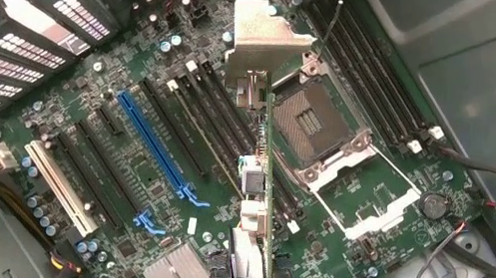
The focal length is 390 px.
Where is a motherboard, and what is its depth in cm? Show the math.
Position in the image: (143, 129)
Opposite edges: (84, 261), (391, 48)
Size in the image = √((391 - 84)² + (261 - 48)²) = 374 px
True size ≈ 30.5 cm
Distance = focal length · true size / size in the image = 390 · 30.5 / 374 = 31.8 cm
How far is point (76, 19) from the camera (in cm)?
25.7
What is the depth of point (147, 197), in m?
0.322
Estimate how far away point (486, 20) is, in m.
0.220
